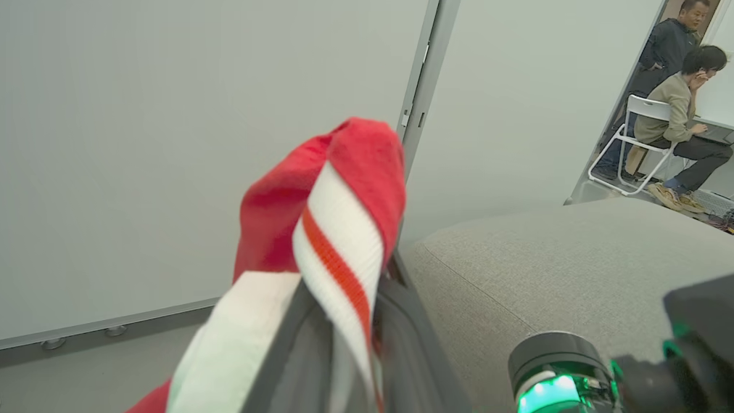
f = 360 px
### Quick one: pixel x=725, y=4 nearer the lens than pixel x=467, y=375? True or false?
false

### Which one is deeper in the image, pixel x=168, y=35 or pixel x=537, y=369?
pixel x=168, y=35

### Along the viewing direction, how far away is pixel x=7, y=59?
37.2 cm

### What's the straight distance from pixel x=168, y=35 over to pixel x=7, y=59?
18.5 cm

